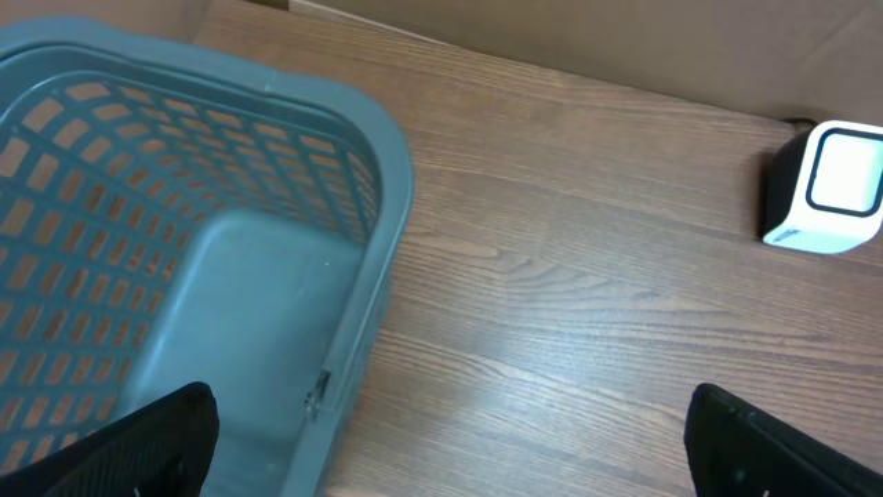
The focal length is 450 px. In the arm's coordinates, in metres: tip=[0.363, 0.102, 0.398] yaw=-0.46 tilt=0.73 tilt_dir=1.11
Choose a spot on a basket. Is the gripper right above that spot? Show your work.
Basket: at (207, 184)
Spot straight below the gripper: (441, 381)
Error right in the image ≈ -0.234 m
Error up in the image ≈ 0.188 m
Image right, in the arm's axes = (cos(yaw), sin(yaw)) = (cos(-0.46), sin(-0.46)) = (0.896, -0.444)
Image up, in the arm's axes = (-sin(yaw), cos(yaw)) = (0.444, 0.896)
Move = error right · image right + error up · image up = -0.234 · (0.896, -0.444) + 0.188 · (0.444, 0.896) = (-0.126, 0.272) m
Goal = tip + move = (0.363, 0.102) + (-0.126, 0.272) = (0.237, 0.374) m
Distance to move = √((-0.126)² + 0.272²) = 0.300 m
Lined up (within 0.02 m)? 0.300 ≥ 0.02, so no
